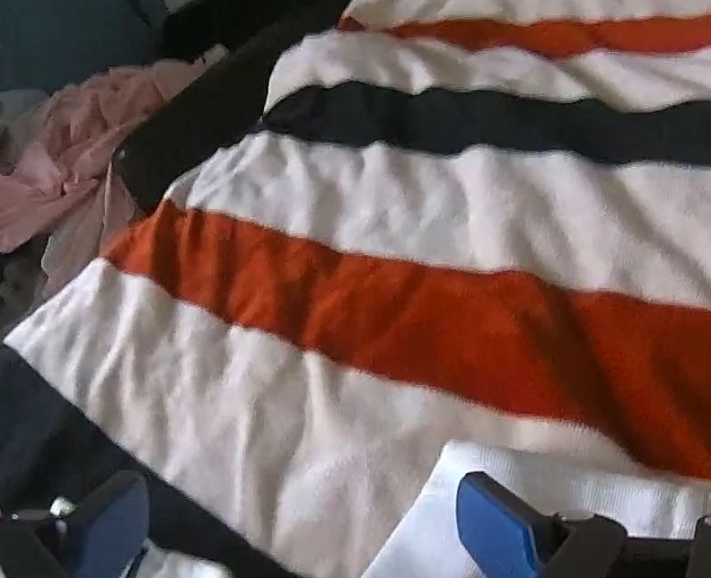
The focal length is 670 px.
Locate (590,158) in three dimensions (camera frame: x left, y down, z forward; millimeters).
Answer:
(-154, -86, 416)

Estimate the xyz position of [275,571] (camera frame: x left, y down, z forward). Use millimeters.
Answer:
(34, 124, 274)

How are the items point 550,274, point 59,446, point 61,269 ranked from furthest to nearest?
point 61,269 → point 59,446 → point 550,274

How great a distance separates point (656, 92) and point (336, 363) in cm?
31.2

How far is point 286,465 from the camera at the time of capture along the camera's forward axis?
326mm

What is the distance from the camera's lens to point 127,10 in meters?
1.738

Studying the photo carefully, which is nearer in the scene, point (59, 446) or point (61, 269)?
point (59, 446)

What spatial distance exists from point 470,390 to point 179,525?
16.2 centimetres

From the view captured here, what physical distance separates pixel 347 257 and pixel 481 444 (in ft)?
0.653

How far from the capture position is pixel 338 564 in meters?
0.264

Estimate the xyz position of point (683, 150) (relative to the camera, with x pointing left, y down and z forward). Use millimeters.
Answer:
(-206, -88, 378)

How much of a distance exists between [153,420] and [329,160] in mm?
267

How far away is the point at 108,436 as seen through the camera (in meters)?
0.402

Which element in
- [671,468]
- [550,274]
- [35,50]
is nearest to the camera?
[671,468]

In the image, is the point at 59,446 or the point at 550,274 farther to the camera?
the point at 59,446

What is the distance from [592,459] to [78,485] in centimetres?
29.8

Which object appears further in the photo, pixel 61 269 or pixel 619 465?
pixel 61 269

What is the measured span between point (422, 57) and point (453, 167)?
197 millimetres

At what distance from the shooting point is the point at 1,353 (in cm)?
52.0

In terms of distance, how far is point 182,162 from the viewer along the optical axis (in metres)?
1.080

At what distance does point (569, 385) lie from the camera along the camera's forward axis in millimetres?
285

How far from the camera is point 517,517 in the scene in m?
0.103

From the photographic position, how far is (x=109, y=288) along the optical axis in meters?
0.531
